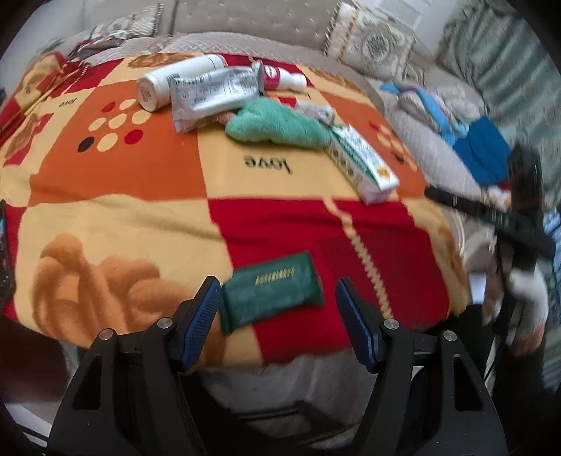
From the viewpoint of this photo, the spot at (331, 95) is 429 millimetres away.
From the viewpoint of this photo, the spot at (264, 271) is 164 millimetres away.
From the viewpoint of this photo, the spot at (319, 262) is 202 millimetres away.
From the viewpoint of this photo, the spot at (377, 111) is 466 millimetres away.
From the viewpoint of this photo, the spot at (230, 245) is 187 millimetres away.
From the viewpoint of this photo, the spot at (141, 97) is 235 millimetres away.
